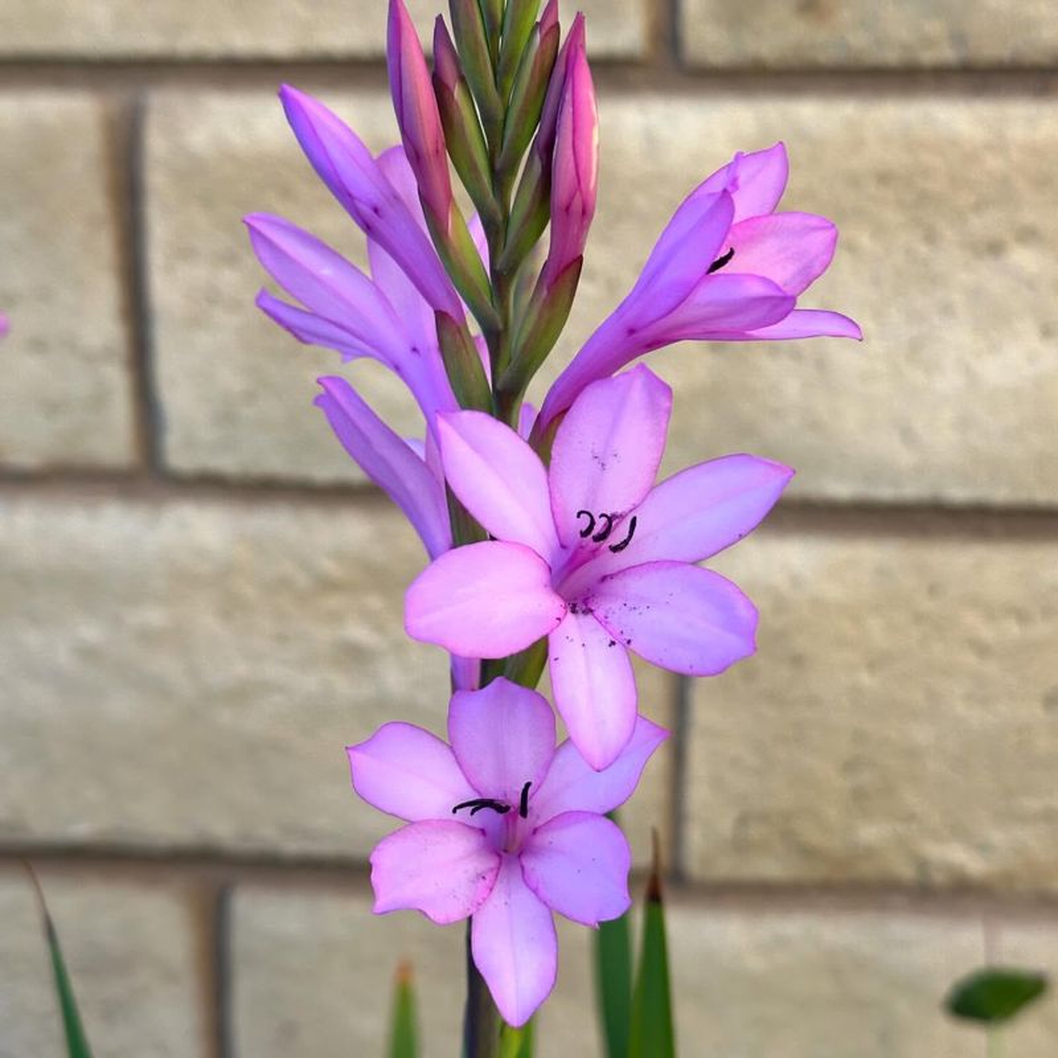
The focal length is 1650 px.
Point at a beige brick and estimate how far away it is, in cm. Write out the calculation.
Position in the image: (221, 281)
Edge pixels: (226, 95), (261, 476)
Size in pixels = sqrt((261 - 226)^2 + (476 - 95)^2) = 383 px
True size: about 8.9 cm
Depth = focal length * true size / size in pixels = 1650 * 8.9 / 383 = 38.3 cm
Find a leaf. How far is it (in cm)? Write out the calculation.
Position in the image: (995, 993)
Edge pixels: (944, 1005), (1046, 983)
Size in pixels = sqrt((1046 - 944)^2 + (1005 - 983)^2) = 104 px
True size: about 1.9 cm
Depth = focal length * true size / size in pixels = 1650 * 1.9 / 104 = 30.1 cm
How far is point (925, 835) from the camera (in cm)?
40.9
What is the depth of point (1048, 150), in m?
0.363
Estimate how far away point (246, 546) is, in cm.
40.0
